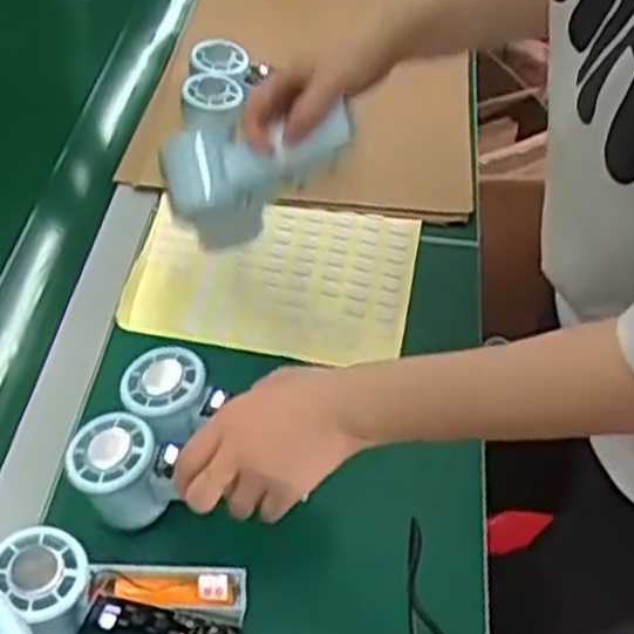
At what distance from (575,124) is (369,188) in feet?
1.007

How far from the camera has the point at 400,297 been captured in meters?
0.779

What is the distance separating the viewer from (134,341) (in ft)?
2.409

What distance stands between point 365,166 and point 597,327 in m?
0.341

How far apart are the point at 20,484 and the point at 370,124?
0.437m

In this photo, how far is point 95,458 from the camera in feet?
1.967

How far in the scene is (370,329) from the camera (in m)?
0.762

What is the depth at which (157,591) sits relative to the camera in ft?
1.873

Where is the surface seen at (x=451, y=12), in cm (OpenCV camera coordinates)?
(15.1, -34.1, 102.0)

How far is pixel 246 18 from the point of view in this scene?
1116mm

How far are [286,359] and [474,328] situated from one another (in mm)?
222

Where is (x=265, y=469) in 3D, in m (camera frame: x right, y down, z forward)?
(-0.030, 0.088, 0.549)

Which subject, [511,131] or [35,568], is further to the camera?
[511,131]

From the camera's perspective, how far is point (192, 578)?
0.578 meters

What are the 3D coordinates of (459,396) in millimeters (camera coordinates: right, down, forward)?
(80, 44, 527)

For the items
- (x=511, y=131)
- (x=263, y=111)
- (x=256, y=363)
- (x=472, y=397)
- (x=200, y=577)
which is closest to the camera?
(x=472, y=397)

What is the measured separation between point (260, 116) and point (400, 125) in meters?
0.138

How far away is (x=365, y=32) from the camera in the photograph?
1133mm

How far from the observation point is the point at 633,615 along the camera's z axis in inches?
27.09

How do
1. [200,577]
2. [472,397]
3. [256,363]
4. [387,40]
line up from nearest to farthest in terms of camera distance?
[472,397] → [200,577] → [256,363] → [387,40]

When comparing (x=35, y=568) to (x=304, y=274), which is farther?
(x=304, y=274)

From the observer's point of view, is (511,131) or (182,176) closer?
(182,176)

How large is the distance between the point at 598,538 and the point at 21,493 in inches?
19.10
